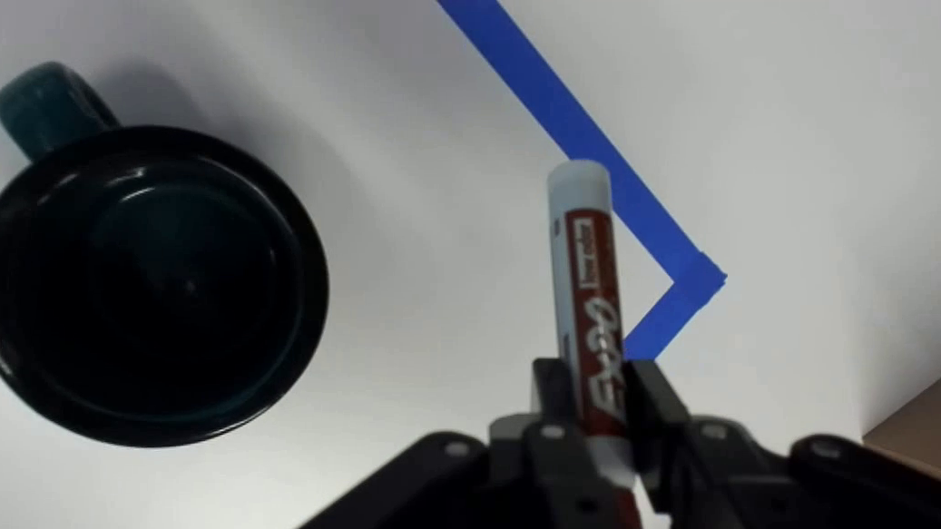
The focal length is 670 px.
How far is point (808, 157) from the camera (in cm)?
39.1
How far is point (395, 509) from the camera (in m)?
0.103
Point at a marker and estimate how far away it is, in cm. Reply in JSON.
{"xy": [589, 325], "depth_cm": 16.6}
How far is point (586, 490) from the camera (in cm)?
10.1
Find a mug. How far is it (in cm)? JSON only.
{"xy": [150, 278], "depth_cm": 27.7}
